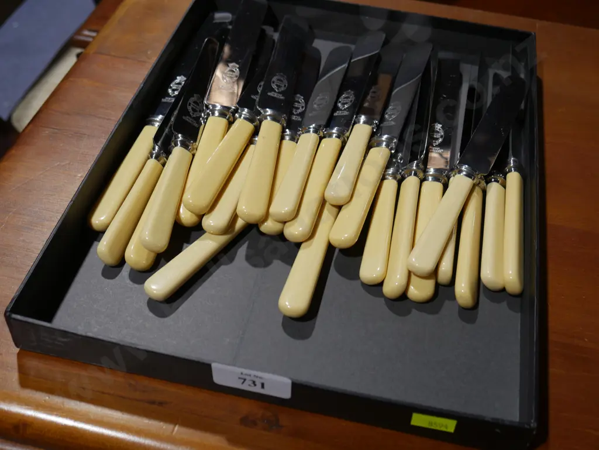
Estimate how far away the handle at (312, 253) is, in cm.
47.1
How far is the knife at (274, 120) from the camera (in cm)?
54.7
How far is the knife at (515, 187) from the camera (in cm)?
55.6
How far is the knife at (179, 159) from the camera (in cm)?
54.1
